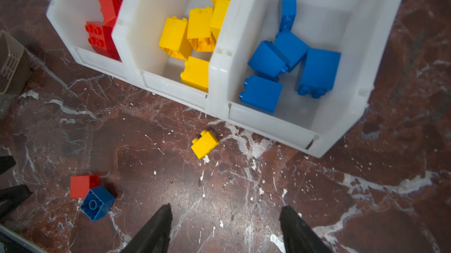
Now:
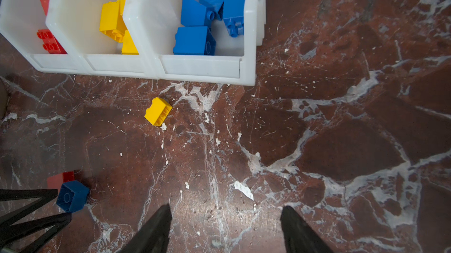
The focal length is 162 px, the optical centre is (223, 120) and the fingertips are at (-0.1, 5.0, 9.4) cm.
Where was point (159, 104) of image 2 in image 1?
[209, 140]
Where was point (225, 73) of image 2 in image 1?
[292, 139]
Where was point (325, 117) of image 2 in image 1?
[373, 200]
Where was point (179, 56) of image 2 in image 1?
[250, 110]
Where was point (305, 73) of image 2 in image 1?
[363, 153]
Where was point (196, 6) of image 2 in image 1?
[274, 58]
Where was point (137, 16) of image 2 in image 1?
[226, 70]
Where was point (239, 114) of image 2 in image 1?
[288, 171]
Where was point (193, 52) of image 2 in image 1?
[261, 106]
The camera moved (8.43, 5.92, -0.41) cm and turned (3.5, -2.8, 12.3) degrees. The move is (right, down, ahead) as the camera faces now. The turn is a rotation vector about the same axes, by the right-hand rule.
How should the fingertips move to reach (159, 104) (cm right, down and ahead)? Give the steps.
Same point in image 1: (209, 140)
Lens distortion: small
Without the rotation = (209, 140) rotated by (-3.5, 2.8, -12.3) degrees = (222, 152)
Disparity in x = 222 - 159 = 63 px
Pixels from centre = 222 - 223 = -1 px
Depth = (focal length × move right - pixels from centre × move ahead) / disparity = (162 × 8.43 - (-1) × (-0.41)) / 63 = (1365.66 - 0.41) / 63 = 1365.25 / 63 = 21.7 cm
Right of the camera ≈ -8.7 cm
Down from the camera ≈ -2.0 cm
Offset = (right, down, depth) - fingertips = (-8.7, -2.0, 21.7) - (-0.1, 5.0, 9.4) = (-8.6, -7.0, 12.3) cm
Is that point where the fingertips would close? no
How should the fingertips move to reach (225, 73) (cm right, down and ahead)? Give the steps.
Same point in image 1: (292, 139)
Lens distortion: small
Without the rotation = (292, 139) rotated by (-3.5, 2.8, -12.3) degrees = (306, 133)
Disparity in x = 306 - 225 = 81 px
Pixels from centre = 306 - 223 = 83 px
Depth = (focal length × move right - pixels from centre × move ahead) / disparity = (162 × 8.43 - 83 × (-0.41)) / 81 = (1365.66 - (-34.03)) / 81 = 1399.69 / 81 = 17.3 cm
Right of the camera ≈ 0.1 cm
Down from the camera ≈ -4.7 cm
Offset = (right, down, depth) - fingertips = (0.1, -4.7, 17.3) - (-0.1, 5.0, 9.4) = (0.2, -9.7, 7.9) cm
Is that point where the fingertips would close? no
